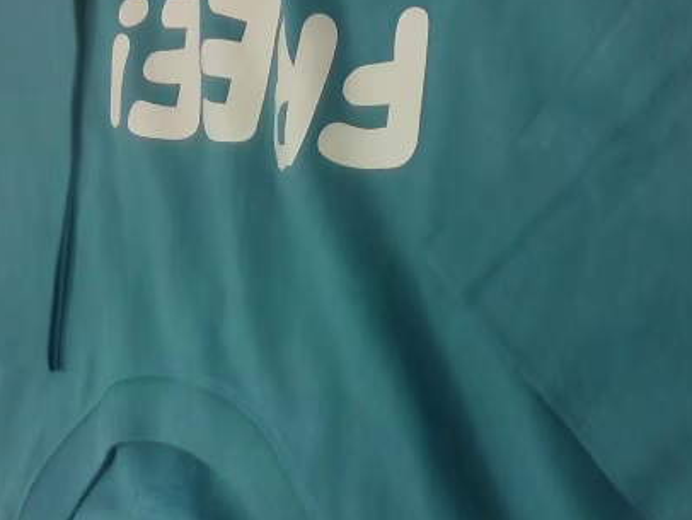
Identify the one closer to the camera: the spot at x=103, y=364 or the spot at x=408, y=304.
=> The spot at x=408, y=304.
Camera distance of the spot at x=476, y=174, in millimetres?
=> Approx. 276 millimeters.
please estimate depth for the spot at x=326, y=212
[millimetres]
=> Approx. 306 millimeters.
